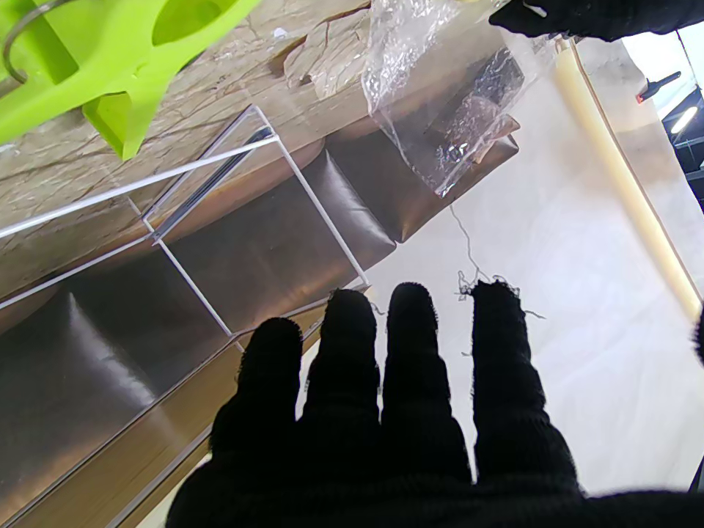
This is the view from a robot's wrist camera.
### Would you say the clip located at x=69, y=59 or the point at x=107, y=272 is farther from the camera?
the point at x=107, y=272

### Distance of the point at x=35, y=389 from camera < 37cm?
no

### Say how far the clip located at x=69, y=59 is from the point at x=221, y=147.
0.241m

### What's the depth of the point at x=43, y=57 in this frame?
0.124m

